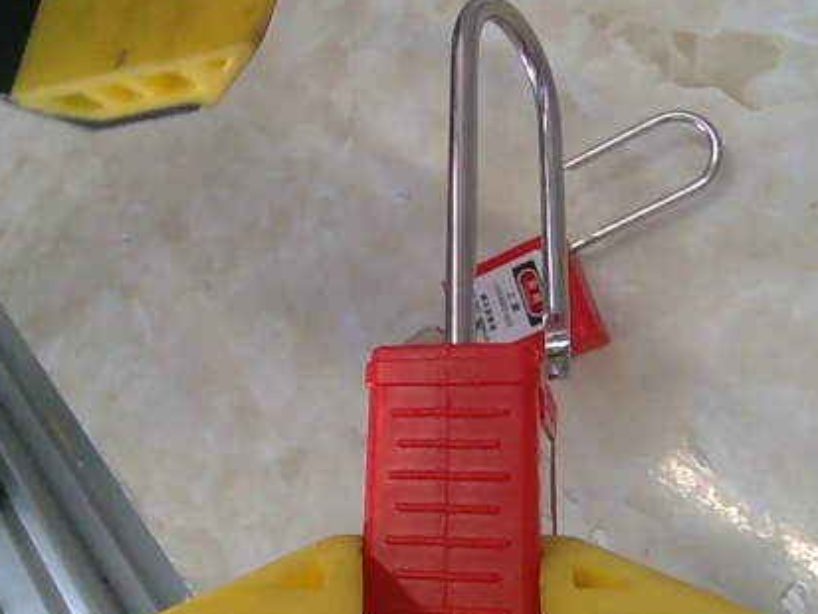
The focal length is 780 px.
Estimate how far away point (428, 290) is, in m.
0.30
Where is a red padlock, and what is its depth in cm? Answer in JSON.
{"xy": [454, 498], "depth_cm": 8.4}
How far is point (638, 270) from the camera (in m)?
0.26
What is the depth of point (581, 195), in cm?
28.2
